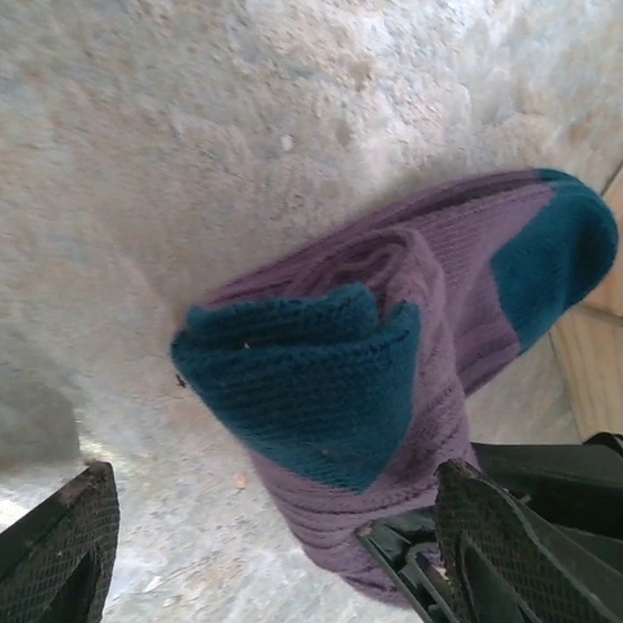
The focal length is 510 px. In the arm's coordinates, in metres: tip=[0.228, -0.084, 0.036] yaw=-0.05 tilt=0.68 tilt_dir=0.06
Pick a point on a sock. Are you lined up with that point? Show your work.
Sock: at (340, 357)
Where the gripper would land if lowered vertically: (194, 416)
Error right in the image ≈ 0.012 m
Error up in the image ≈ 0.026 m
Image right, in the arm's axes = (cos(yaw), sin(yaw)) = (cos(-0.05), sin(-0.05)) = (0.999, -0.050)
Image up, in the arm's axes = (-sin(yaw), cos(yaw)) = (0.050, 0.999)
Move = error right * image right + error up * image up = 0.012 * (0.999, -0.050) + 0.026 * (0.050, 0.999) = (0.013, 0.025) m
Target = tip + move = (0.228, -0.084) + (0.013, 0.025) = (0.241, -0.059) m
Distance to move = sqrt(0.013^2 + 0.025^2) = 0.028 m
Lined up (within 0.02 m)? 0.028 >= 0.02, so no
